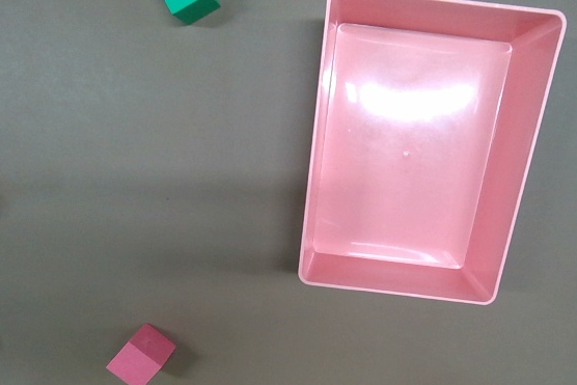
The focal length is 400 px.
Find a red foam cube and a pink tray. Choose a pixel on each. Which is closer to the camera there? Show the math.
Red foam cube: at (144, 355), depth ~ 57.4 cm
Pink tray: at (435, 85), depth ~ 50.5 cm
Compare the depths: 50.5 < 57.4
Closer to the camera: pink tray
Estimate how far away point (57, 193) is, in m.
0.564
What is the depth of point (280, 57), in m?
0.503
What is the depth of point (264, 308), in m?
0.606
